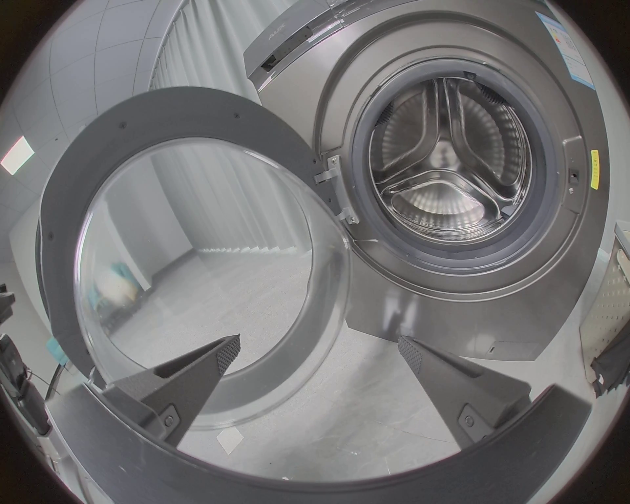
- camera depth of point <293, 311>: 76.4 centimetres
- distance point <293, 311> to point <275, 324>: 10.3 centimetres
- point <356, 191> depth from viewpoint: 28.3 centimetres
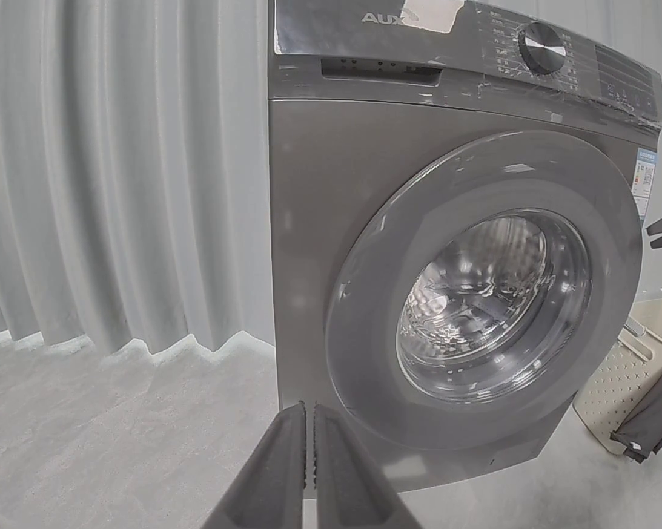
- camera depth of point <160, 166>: 78.0 centimetres
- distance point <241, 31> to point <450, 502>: 121.0 centimetres
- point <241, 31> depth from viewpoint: 65.7 centimetres
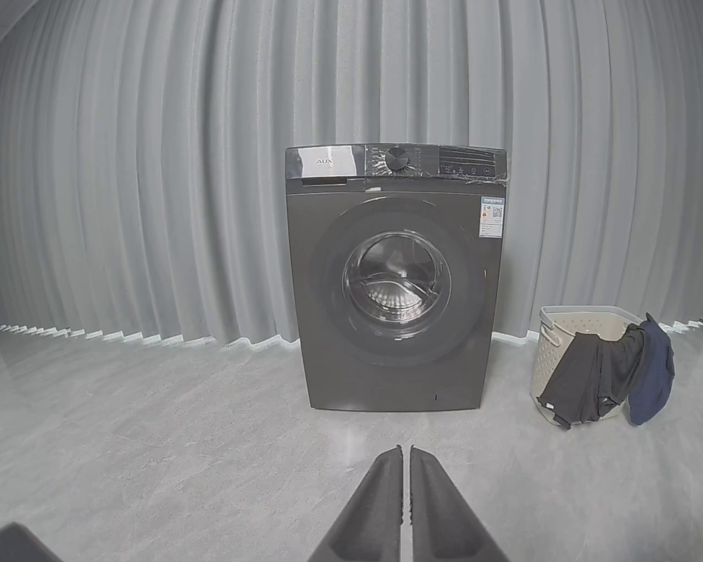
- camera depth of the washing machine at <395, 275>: 79.6 centimetres
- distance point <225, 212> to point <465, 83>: 126.8 centimetres
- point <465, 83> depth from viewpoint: 108.4 centimetres
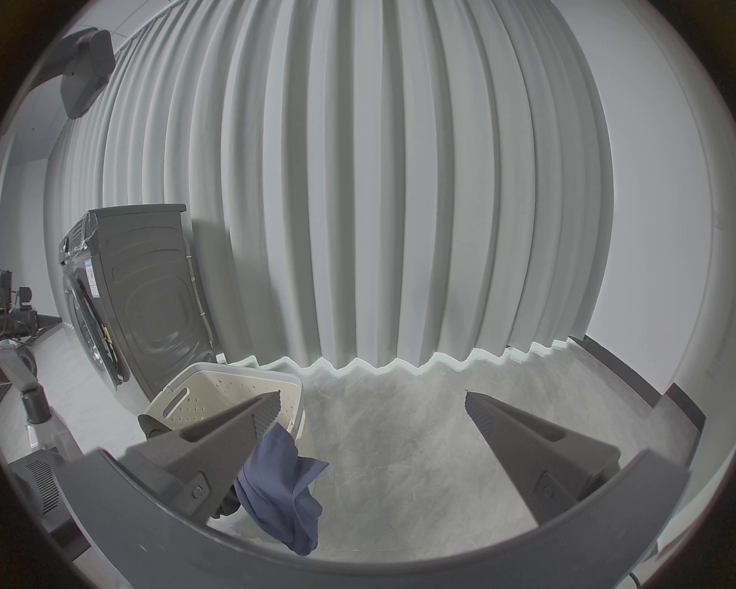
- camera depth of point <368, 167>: 68.4 centimetres
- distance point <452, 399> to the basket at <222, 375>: 86.2 centimetres
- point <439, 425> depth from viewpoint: 64.9 centimetres
